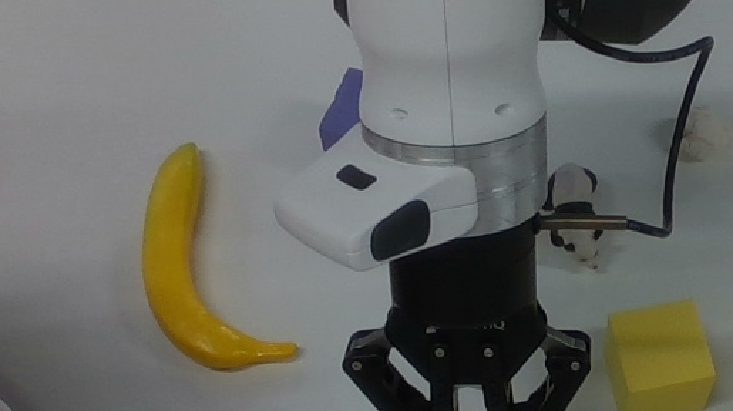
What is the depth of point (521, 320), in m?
0.65
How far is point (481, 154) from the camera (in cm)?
56.6
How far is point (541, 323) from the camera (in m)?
0.67
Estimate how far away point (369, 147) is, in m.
0.58
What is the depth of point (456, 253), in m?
0.60
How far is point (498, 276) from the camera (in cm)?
61.2
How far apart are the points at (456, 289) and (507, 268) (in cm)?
2.7
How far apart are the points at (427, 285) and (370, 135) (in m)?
0.08
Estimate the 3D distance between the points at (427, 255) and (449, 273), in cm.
1.4
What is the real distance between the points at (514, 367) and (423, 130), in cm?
15.6
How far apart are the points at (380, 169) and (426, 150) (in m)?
0.02
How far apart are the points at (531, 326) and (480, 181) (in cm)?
10.4
